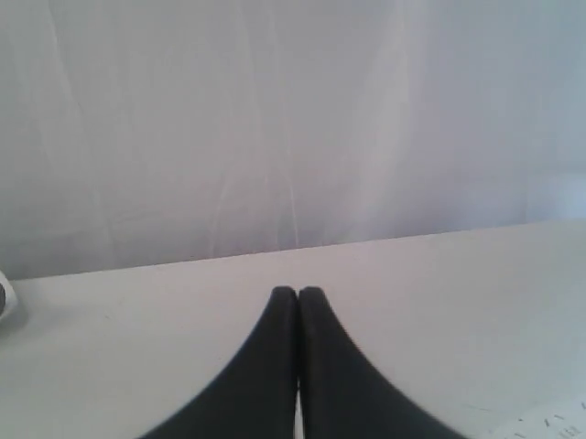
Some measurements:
Question: wrist camera: gripper needs up or down to point at the power strip near x=548, y=422?
Answer: Down, as the camera sees it.

Question: How far in the gripper's pointing direction does the power strip near x=548, y=422 lie beyond the fingertips?
Answer: 178 millimetres more.

Question: I need to center on the power strip near x=548, y=422. Shift left or right?
Answer: Right!

